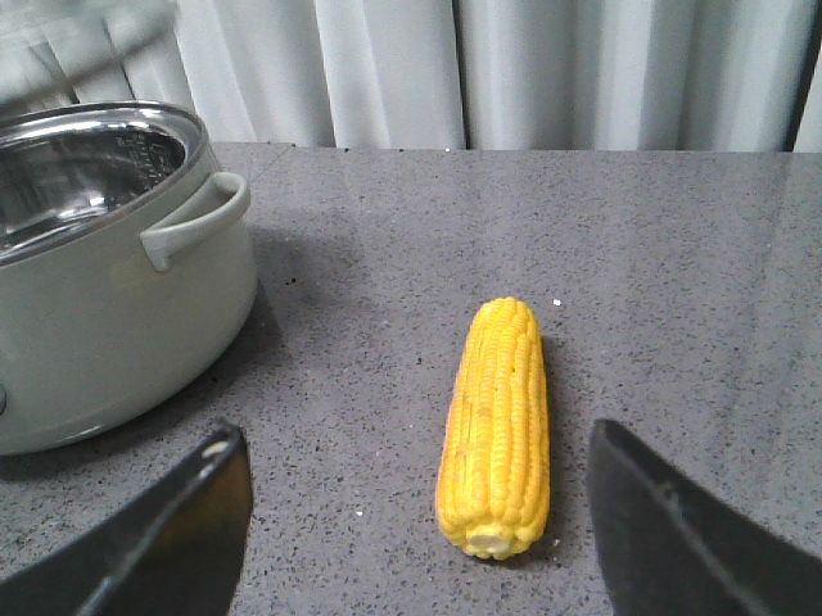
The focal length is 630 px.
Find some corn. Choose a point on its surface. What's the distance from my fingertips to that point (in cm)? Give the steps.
Where the fingertips would meet: at (419, 465), depth ~ 11.7 cm
Corn: at (492, 484), depth ~ 27.1 cm
Ahead = object depth - fingertip depth = 27.1 - 11.7 = 15.4 cm
Right of the fingertips ~ 3.2 cm
Down from the fingertips ~ 5.0 cm
Total distance = sqrt(ahead**2 + right**2 + down**2) = sqrt(15.4**2 + 3.2**2 + 5.0**2) = 16.5 cm
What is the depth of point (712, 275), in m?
0.44
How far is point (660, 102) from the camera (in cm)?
60.9
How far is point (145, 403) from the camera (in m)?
0.37
